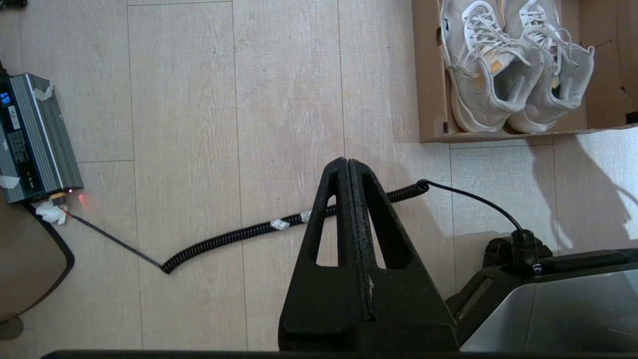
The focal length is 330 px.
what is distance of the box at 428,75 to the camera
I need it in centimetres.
58.3 cm
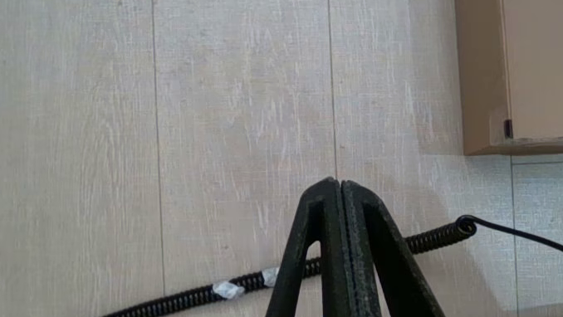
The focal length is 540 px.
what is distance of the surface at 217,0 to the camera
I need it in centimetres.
67.8 cm
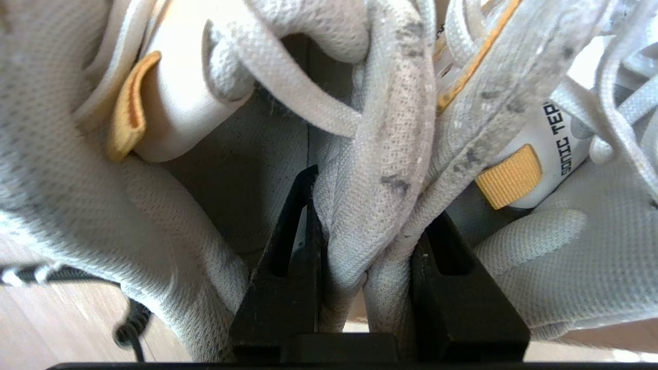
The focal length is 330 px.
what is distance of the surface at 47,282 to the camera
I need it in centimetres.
46.5 cm
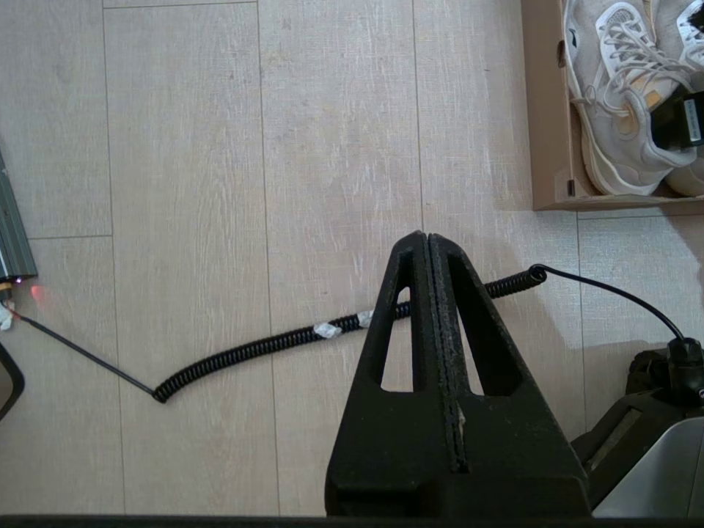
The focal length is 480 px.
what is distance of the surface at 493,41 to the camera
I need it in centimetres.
64.6 cm
